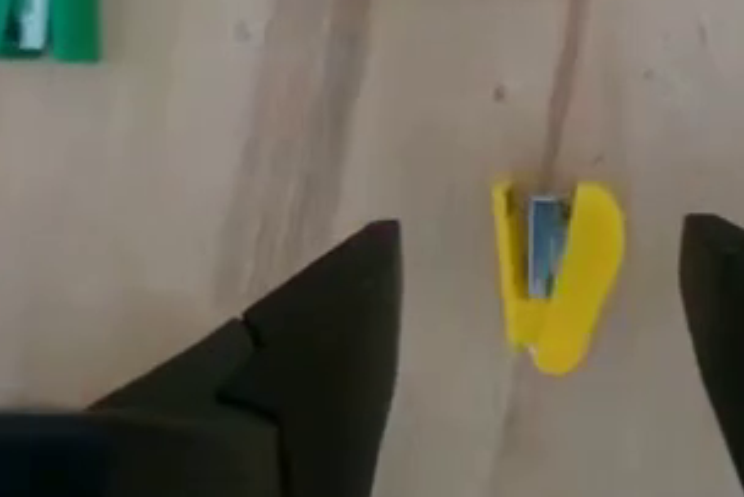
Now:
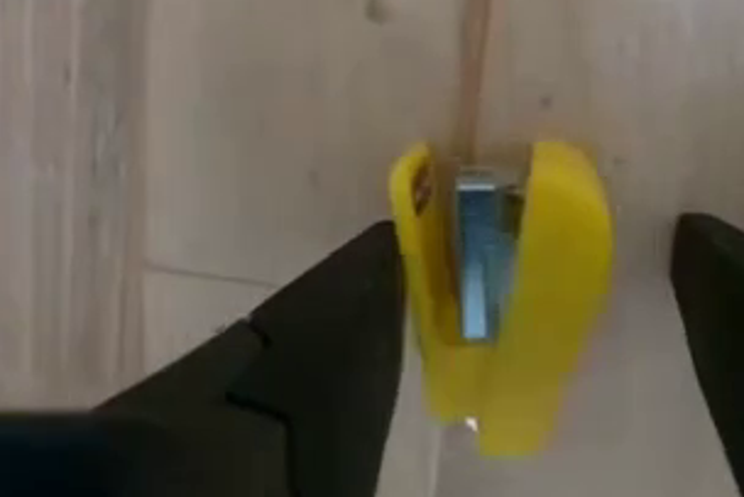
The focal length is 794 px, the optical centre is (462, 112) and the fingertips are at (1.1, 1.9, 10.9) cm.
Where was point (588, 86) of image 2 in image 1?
[625, 153]
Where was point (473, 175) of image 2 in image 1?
[547, 194]
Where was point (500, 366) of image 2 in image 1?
[551, 314]
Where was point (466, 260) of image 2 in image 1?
[535, 245]
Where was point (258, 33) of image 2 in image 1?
[425, 101]
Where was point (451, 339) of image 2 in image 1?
[521, 294]
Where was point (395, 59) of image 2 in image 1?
[507, 125]
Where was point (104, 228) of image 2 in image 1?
[307, 220]
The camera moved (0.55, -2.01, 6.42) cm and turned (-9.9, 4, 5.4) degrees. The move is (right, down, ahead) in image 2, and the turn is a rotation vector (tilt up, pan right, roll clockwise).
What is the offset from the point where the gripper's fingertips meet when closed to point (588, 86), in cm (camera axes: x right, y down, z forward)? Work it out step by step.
Same point in image 1: (625, 153)
Lens distortion: small
With the camera's turn undone = (625, 153) rotated by (9.9, -4, -5.4) degrees = (566, 3)
Shift in y = 3 - 86 = -83 px
Pixels from centre = 3 - 112 = -109 px
Depth = (focal length * move down - pixels from centre * move ahead) / shift = (794 * (-2.01) - (-109) * 6.42) / (-83) = (-1595.94 - (-699.78)) / (-83) = -896.16 / (-83) = 10.8 cm
Right of the camera = (x - centre x) * depth / focal length = (588 - 462) * 10.8 / 794 = 1.7 cm
Down from the camera = (y - centre y) * depth / focal length = (86 - 112) * 10.8 / 794 = -0.4 cm
Offset = (right, down, depth) - fingertips = (1.7, -0.4, 10.8) - (1.1, 1.9, 10.9) = (0.6, -2.3, -0.1) cm
If I closed now, would that point be between the fingertips? no
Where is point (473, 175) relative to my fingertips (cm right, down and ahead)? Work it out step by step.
Same point in image 1: (547, 194)
Lens distortion: small
With the camera's turn undone = (547, 194) rotated by (9.9, -4, -5.4) degrees = (492, 51)
Shift in y = 51 - 175 = -124 px
Pixels from centre = 51 - 112 = -61 px
Depth = (focal length * move down - pixels from centre * move ahead) / shift = (794 * (-2.01) - (-61) * 6.42) / (-124) = (-1595.94 - (-391.62)) / (-124) = -1204.32 / (-124) = 9.7 cm
Right of the camera = (x - centre x) * depth / focal length = (473 - 462) * 9.7 / 794 = 0.1 cm
Down from the camera = (y - centre y) * depth / focal length = (175 - 112) * 9.7 / 794 = 0.8 cm
Offset = (right, down, depth) - fingertips = (0.1, 0.8, 9.7) - (1.1, 1.9, 10.9) = (-1.0, -1.1, -1.2) cm
If I closed now, would that point be between the fingertips? maybe
